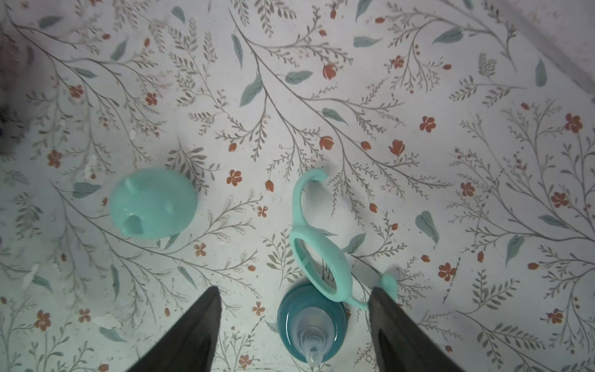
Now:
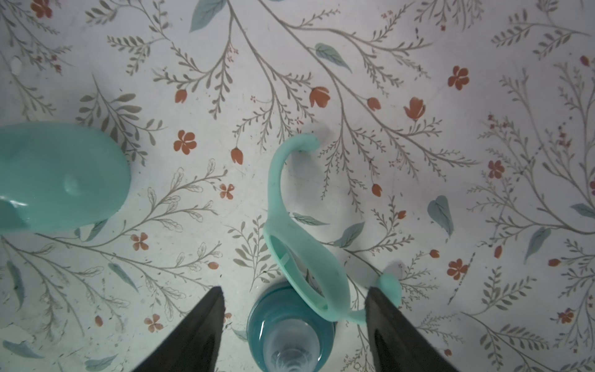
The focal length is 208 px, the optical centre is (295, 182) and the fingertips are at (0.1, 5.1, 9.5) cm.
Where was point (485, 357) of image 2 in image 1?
[485, 355]
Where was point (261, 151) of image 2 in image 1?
[286, 181]
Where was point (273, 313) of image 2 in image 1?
[297, 303]
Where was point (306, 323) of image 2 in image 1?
[323, 311]
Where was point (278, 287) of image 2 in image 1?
[300, 285]
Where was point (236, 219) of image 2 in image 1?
[269, 232]
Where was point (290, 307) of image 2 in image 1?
[310, 298]
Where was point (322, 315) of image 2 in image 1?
[334, 300]
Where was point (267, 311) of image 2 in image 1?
[292, 303]
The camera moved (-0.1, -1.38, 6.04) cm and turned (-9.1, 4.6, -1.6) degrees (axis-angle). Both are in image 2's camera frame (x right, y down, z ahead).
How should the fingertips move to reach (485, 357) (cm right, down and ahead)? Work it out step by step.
In image 1: (485, 355)
Lens distortion: small
With the camera's turn undone = (485, 355) rotated by (9.1, -4.6, 1.6) degrees = (436, 301)
Disparity in y = 301 − 357 = -56 px
Pixels from centre = 301 − 182 = 119 px
Depth = (focal length × move down − pixels from centre × move ahead) ÷ disparity = (208 × (-1.38) − 119 × 6.04) ÷ (-56) = (-287.04 − 718.76) ÷ (-56) = -1005.8 ÷ (-56) = 18.0 cm
Right of the camera ≈ 16.5 cm
Down from the camera ≈ 14.2 cm
From the fingertips = (right, down, depth) − fingertips = (16.5, 14.2, 18.0) − (0.1, 5.1, 9.5) = (16.4, 9.1, 8.5) cm
Would closing now pinch that exact spot? no
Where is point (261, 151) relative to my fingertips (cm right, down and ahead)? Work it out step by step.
In image 1: (286, 181)
Lens distortion: small
With the camera's turn undone = (286, 181) rotated by (9.1, -4.6, 1.6) degrees = (269, 147)
Disparity in x = 269 − 261 = 8 px, too small to triangulate
Depth by eye ≈ 15.8 cm
Right of the camera ≈ -2.6 cm
Down from the camera ≈ -2.2 cm
From the fingertips = (right, down, depth) − fingertips = (-2.6, -2.2, 15.8) − (0.1, 5.1, 9.5) = (-2.7, -7.3, 6.3) cm
Would closing now pinch that exact spot? no
